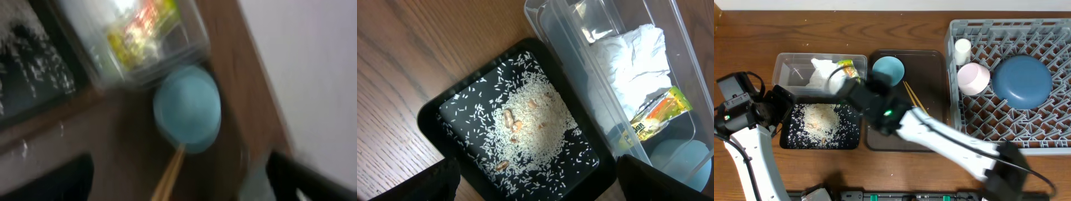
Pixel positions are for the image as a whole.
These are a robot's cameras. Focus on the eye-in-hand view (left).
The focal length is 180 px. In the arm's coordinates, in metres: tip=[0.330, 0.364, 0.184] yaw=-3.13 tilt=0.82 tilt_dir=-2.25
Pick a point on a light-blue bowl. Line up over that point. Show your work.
Light-blue bowl: pixel (187, 109)
Spot straight below the gripper: (100, 142)
Gap right in the picture: about 0.114 m
Gap up in the picture: about 0.051 m
Picture right, in the arm's axes = (cos(yaw), sin(yaw)) = (cos(-3.13), sin(-3.13)) = (-1.000, -0.012)
Picture up, in the arm's axes = (-sin(yaw), cos(yaw)) = (0.012, -1.000)
Move = gap right * picture right + gap up * picture up = 0.114 * (-1.000, -0.012) + 0.051 * (0.012, -1.000) = (-0.113, -0.052) m
New position = tip + move = (0.330, 0.364) + (-0.113, -0.052) = (0.217, 0.312) m
Length of the move = sqrt((-0.113)^2 + (-0.052)^2) = 0.124 m
Lined up already (within 0.02 m)? 0.124 >= 0.02, so no
